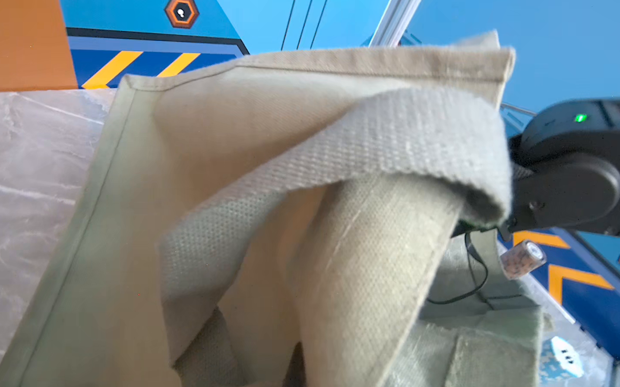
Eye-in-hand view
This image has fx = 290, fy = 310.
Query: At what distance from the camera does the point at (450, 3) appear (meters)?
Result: 0.575 m
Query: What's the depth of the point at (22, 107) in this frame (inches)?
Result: 14.0 in
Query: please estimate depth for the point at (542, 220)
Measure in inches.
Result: 6.7 in
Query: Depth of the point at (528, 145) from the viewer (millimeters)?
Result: 183 mm
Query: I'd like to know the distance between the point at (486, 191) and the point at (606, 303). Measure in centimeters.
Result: 68.1 cm
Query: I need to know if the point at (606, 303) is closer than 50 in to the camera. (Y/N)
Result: Y
